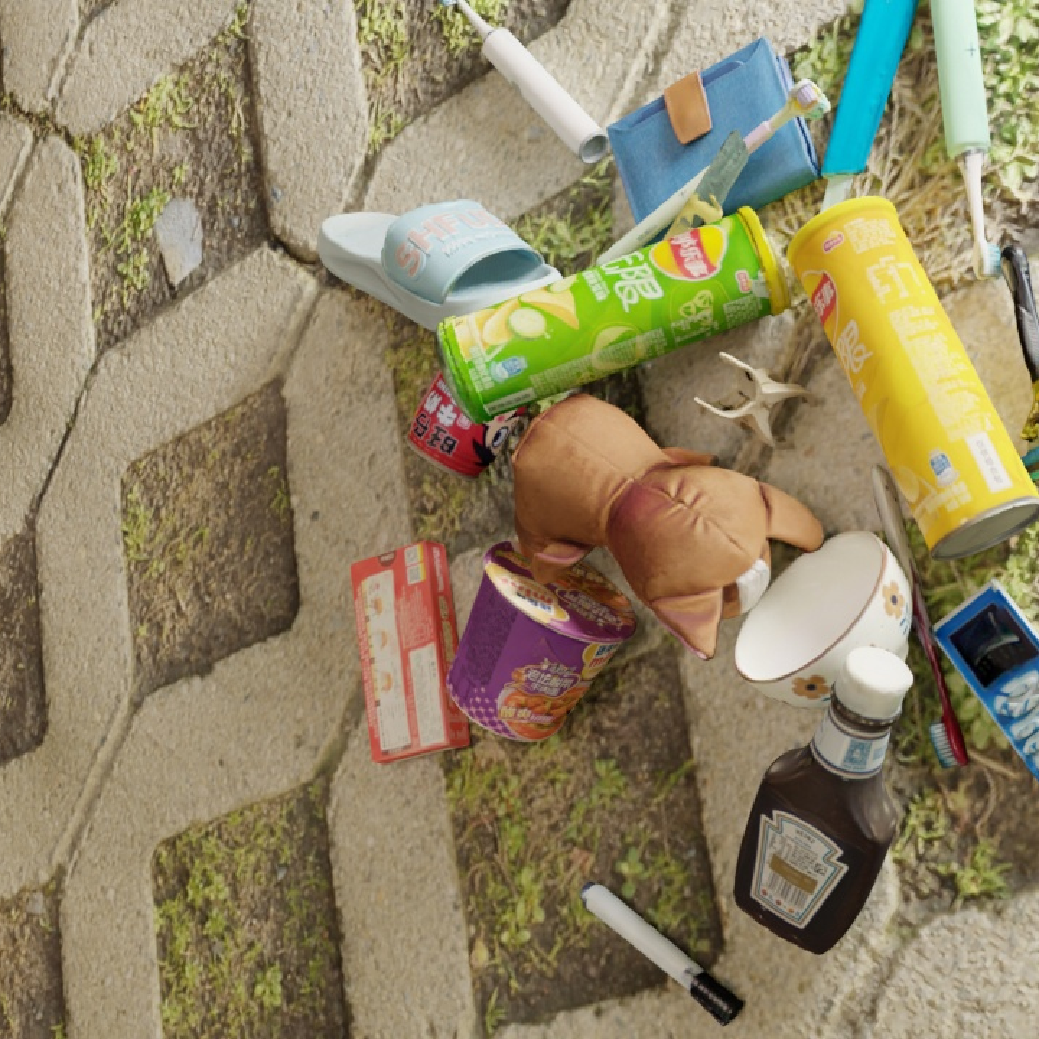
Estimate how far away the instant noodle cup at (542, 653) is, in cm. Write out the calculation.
Edge pixels: (580, 564), (526, 741)
True span across the line of sight ≈ 12.2 cm
Span in the image = √((580 - 526)² + (741 - 564)²) = 185 px
Focal length ≈ 1320 px
Depth = focal length · true span / span in the image = 1320 · 12.2 / 185 = 87.0 cm
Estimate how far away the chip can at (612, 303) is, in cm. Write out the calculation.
Edge pixels: (445, 379), (776, 258)
True span across the line of sight ≈ 22.4 cm
Span in the image = √((776 - 445)² + (379 - 258)²) = 352 px
Depth = focal length · true span / span in the image = 1320 · 22.4 / 352 = 84.0 cm
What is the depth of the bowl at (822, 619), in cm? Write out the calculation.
Edge pixels: (739, 674), (906, 575)
True span across the line of sight ≈ 11.3 cm
Span in the image = √((906 - 739)² + (674 - 575)²) = 194 px
Depth = focal length · true span / span in the image = 1320 · 11.3 / 194 = 76.9 cm
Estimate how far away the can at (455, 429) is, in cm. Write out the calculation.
Edge pixels: (417, 407), (503, 447)
True span across the line of sight ≈ 6.8 cm
Span in the image = √((503 - 417)² + (447 - 407)²) = 95 px
Depth = focal length · true span / span in the image = 1320 · 6.8 / 95 = 94.5 cm
